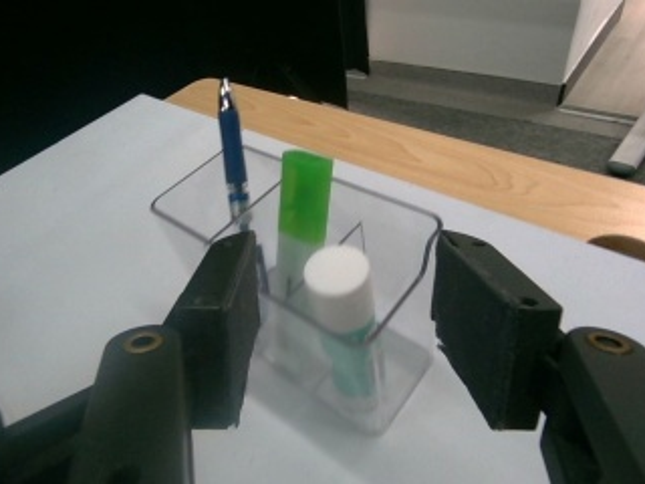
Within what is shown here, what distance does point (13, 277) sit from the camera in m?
0.345

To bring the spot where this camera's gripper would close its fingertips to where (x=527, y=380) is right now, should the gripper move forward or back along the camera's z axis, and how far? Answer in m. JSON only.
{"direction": "back", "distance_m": 0.037}

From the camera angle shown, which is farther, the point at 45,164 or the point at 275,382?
the point at 45,164

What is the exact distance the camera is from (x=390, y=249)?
8.15 inches

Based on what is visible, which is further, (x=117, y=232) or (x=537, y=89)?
(x=537, y=89)

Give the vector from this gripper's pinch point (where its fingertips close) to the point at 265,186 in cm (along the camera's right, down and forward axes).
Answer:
(-3.5, -3.6, 11.9)

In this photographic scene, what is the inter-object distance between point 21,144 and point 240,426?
3.659ft

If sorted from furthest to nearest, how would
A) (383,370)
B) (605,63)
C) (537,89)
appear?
1. (605,63)
2. (537,89)
3. (383,370)

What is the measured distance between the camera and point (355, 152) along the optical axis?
427mm

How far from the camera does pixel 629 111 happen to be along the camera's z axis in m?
1.446

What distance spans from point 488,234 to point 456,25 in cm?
149.8

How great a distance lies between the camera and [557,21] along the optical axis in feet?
4.447

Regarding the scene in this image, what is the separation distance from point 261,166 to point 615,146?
4.767 ft

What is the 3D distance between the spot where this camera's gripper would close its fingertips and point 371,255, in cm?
10.8

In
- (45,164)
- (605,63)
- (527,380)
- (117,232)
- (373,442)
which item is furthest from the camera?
(605,63)

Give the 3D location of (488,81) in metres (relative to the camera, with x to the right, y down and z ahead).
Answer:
(0.601, -0.581, 1.602)

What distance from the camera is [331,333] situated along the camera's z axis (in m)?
0.161

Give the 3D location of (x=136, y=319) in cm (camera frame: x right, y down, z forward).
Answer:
(-12.7, 5.3, 29.3)

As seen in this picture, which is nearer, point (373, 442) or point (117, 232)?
point (373, 442)

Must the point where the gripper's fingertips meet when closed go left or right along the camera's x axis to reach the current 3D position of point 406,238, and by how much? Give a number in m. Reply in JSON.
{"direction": "right", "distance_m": 0.032}

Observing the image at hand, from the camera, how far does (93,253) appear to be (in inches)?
13.80

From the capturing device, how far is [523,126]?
4.843ft

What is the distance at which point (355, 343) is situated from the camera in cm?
15.6

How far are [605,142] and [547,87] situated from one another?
276mm

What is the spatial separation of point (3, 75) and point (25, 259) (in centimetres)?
85.8

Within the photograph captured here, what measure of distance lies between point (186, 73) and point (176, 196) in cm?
125.6

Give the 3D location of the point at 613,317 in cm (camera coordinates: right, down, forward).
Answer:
(15.9, 4.1, 24.3)
